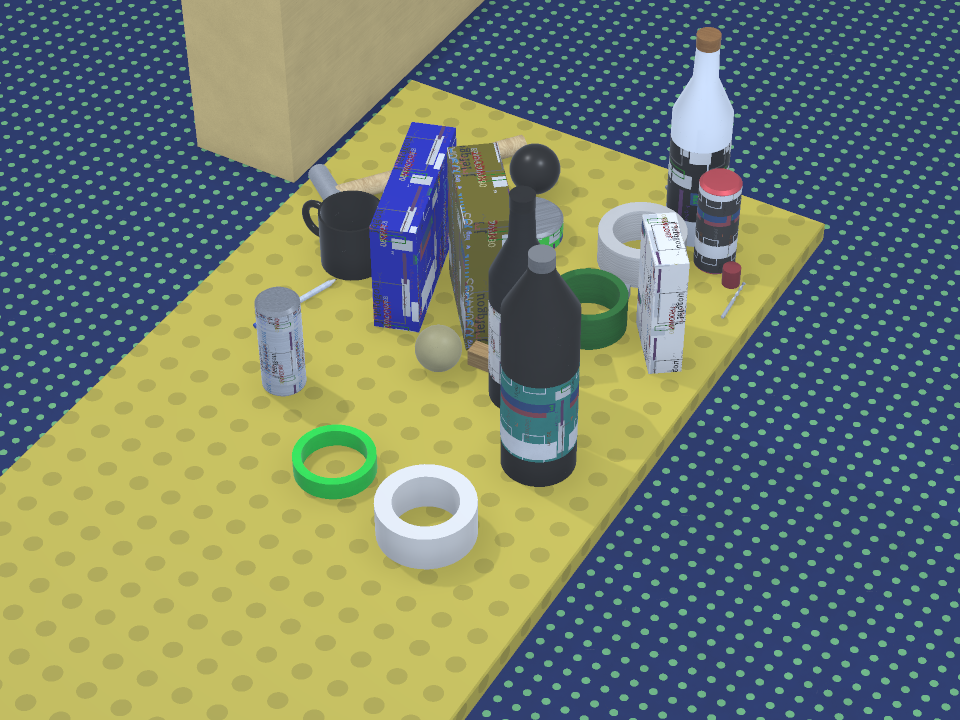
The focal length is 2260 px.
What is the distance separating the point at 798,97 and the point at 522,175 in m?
1.379

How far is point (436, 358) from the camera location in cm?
267.8

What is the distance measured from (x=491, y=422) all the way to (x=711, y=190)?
0.403 meters

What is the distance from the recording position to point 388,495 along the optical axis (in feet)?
8.197

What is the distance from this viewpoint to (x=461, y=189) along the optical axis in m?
2.653

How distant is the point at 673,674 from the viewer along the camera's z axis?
3172 mm

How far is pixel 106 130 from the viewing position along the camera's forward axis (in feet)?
13.474

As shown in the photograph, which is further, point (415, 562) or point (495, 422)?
point (495, 422)

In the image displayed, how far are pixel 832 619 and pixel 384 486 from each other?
98.6 cm

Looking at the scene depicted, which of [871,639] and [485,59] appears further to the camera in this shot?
[485,59]

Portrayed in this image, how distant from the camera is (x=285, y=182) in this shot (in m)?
3.992

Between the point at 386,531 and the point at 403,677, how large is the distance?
0.177 metres

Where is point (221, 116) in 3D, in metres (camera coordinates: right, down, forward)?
(-0.456, -0.430, 3.980)

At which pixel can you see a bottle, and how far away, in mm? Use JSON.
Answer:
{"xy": [699, 130], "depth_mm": 2759}

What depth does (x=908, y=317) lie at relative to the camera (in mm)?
3722

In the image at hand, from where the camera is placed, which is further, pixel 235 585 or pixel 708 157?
pixel 708 157

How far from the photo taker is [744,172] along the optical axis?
400.7 centimetres

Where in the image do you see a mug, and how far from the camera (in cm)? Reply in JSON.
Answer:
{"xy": [344, 232], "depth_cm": 278.6}

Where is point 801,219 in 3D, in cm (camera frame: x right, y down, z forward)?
(41.7, -18.2, 292.4)
